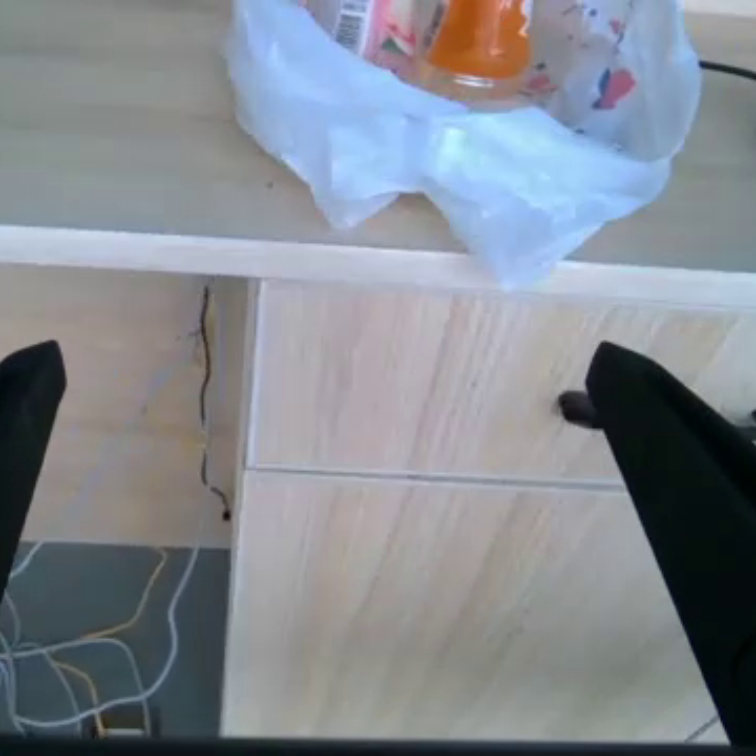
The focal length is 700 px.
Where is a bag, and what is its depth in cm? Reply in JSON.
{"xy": [492, 145], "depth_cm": 28.5}
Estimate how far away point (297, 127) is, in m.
0.309
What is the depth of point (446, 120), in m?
0.282
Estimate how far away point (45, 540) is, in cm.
125.1
